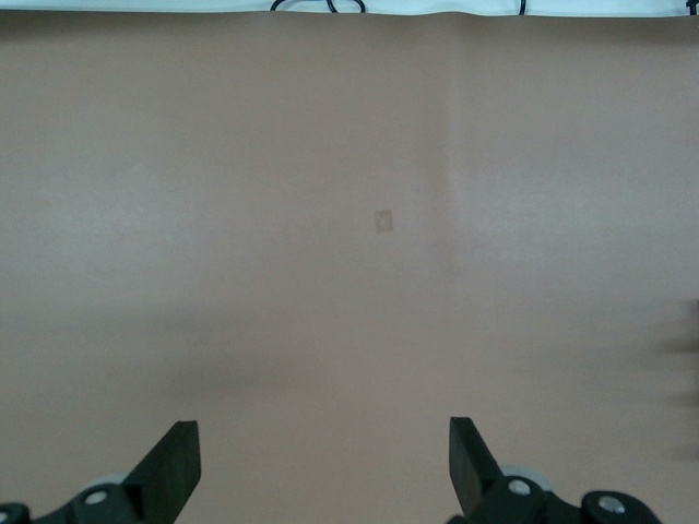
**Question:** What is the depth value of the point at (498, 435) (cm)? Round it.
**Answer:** about 59 cm

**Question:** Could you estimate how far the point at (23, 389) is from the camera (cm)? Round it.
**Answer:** about 58 cm

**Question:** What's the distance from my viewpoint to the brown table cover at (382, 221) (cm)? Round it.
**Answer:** about 58 cm

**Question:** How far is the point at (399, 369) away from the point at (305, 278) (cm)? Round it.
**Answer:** about 18 cm

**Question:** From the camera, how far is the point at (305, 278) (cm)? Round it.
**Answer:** about 58 cm

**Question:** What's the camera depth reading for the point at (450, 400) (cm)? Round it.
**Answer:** about 58 cm

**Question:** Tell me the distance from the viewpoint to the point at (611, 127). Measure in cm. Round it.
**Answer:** about 58 cm

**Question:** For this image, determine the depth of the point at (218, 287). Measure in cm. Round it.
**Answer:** about 58 cm

